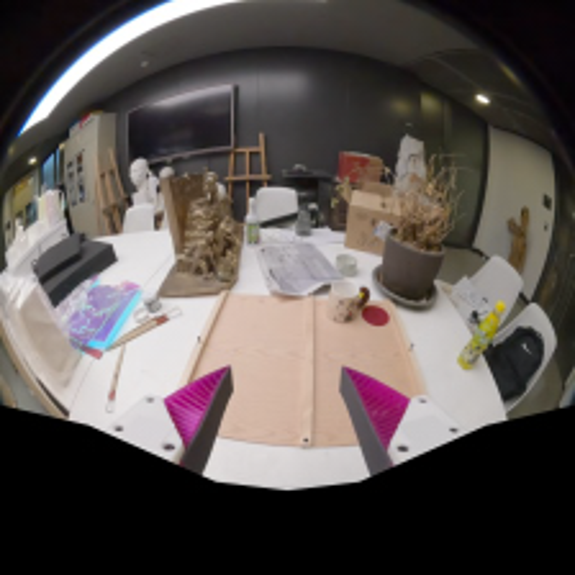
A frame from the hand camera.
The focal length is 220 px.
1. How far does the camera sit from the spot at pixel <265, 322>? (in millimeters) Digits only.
632
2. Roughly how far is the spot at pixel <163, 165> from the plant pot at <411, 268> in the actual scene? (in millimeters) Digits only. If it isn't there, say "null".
2947
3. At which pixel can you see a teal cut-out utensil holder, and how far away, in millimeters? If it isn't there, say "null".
null
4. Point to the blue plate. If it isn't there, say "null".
null
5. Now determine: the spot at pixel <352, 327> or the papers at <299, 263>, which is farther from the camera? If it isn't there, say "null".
papers at <299, 263>
